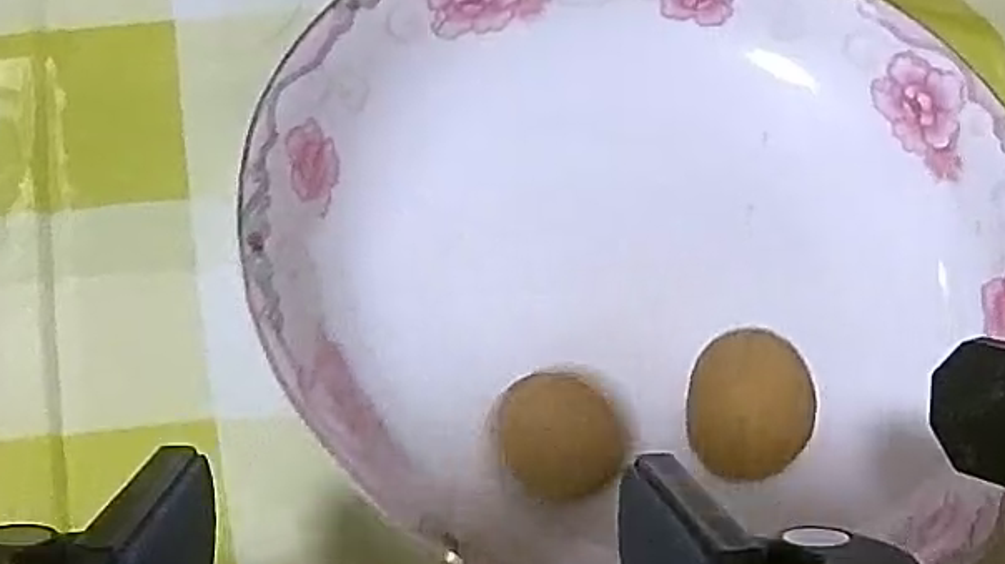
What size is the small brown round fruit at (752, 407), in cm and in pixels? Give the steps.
True size ≈ 3.0 cm
Endpoints: (752, 328), (752, 479)
Size in pixels = 479 - 328 = 151 px
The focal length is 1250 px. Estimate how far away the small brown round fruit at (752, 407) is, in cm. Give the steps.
Distance = focal length × true size / size in pixels = 1250 × 3.0 / 151 = 24.8 cm
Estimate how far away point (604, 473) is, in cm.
23.2
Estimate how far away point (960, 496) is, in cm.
22.7
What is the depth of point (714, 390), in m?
0.235
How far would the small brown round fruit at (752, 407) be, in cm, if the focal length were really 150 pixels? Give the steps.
Distance = focal length × true size / size in pixels = 150 × 3.0 / 151 = 3.0 cm
